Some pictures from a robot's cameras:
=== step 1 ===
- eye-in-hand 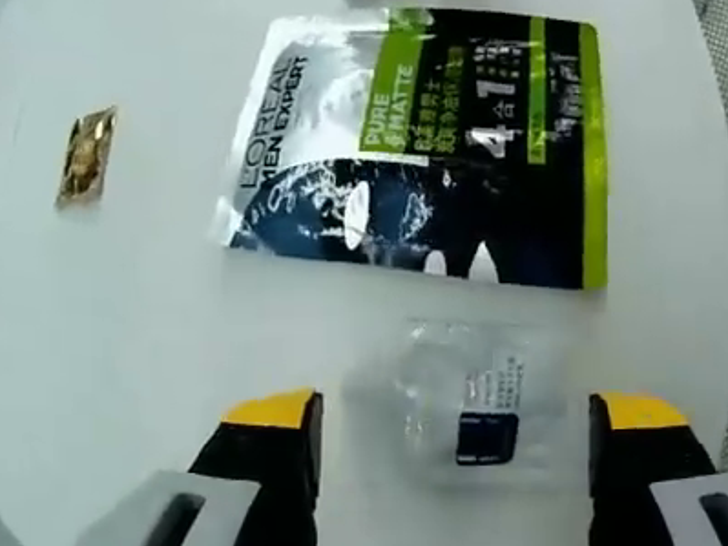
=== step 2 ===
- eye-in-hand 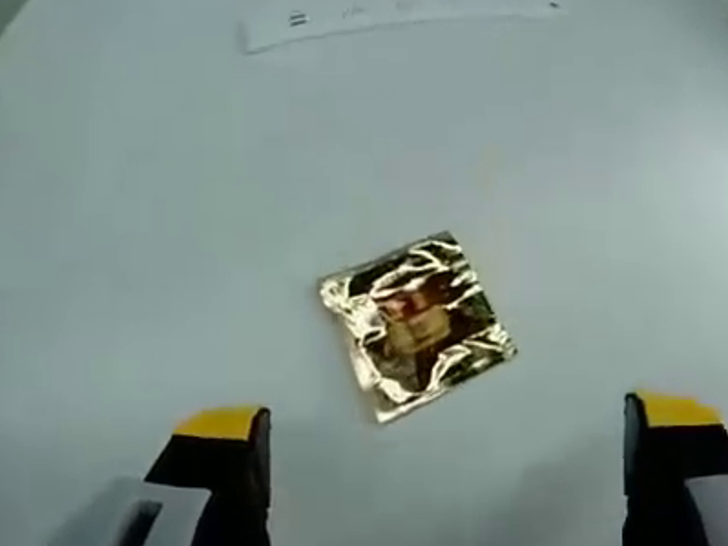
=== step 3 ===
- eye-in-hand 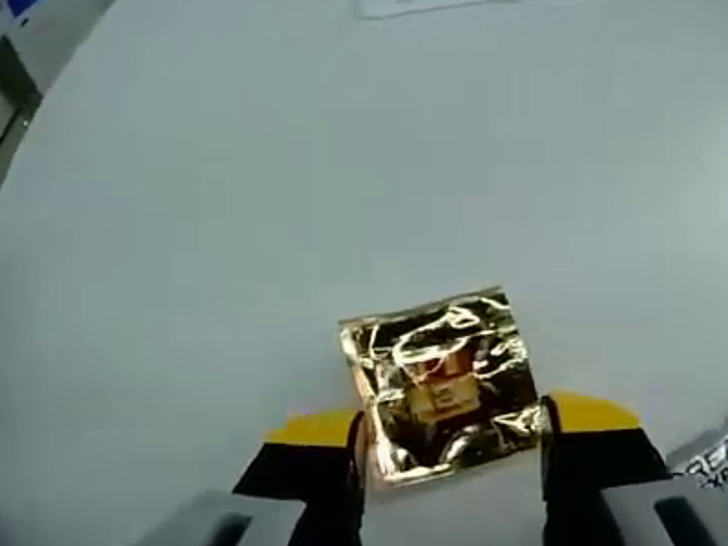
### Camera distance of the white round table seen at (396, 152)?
~19.6 cm

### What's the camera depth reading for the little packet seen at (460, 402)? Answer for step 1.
~13.3 cm

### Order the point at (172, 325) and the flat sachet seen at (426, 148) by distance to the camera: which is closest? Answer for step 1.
the flat sachet seen at (426, 148)

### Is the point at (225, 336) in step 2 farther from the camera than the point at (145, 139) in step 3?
nope

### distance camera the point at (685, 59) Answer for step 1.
~11.4 cm

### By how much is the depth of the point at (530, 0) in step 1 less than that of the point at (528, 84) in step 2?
8.1 cm

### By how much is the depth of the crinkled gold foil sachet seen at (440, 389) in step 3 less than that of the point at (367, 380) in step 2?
3.3 cm

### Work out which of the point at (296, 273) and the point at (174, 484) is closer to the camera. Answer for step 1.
the point at (174, 484)

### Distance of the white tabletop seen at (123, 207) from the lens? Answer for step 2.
~18.8 cm

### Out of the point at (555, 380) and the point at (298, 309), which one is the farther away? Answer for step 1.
the point at (298, 309)

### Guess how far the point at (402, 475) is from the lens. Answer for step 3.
~11.1 cm

